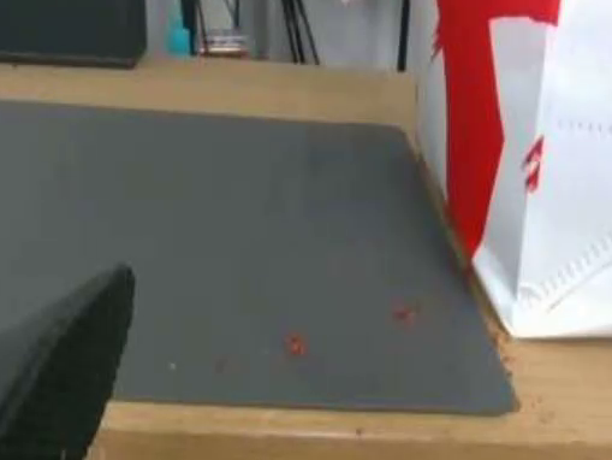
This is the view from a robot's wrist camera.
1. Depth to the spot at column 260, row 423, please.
The depth is 258 millimetres.
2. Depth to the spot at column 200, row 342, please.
The depth is 305 millimetres.
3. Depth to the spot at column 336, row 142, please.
The depth is 599 millimetres.
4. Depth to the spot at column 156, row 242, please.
The depth is 396 millimetres.
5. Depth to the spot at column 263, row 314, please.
The depth is 329 millimetres.
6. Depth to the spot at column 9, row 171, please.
The depth is 477 millimetres.
